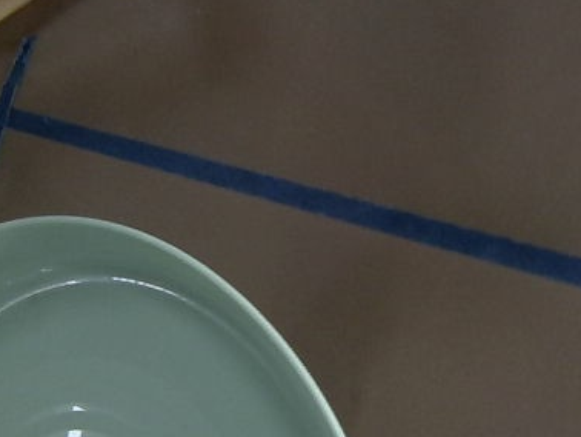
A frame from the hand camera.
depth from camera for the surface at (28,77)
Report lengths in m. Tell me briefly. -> The surface at (28,77) appears at a camera distance of 0.356m.
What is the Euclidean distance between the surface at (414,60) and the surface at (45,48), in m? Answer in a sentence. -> The actual distance between the surface at (414,60) and the surface at (45,48) is close to 0.183m.
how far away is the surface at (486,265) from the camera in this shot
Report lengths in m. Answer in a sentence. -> In this image, the depth of the surface at (486,265) is roughly 0.262m.
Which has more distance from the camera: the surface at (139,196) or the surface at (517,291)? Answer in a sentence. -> In this photo, of the surface at (517,291) and the surface at (139,196), the more distant one is the surface at (139,196).
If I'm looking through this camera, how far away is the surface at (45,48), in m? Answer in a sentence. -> The z-distance from the camera to the surface at (45,48) is 0.354m.
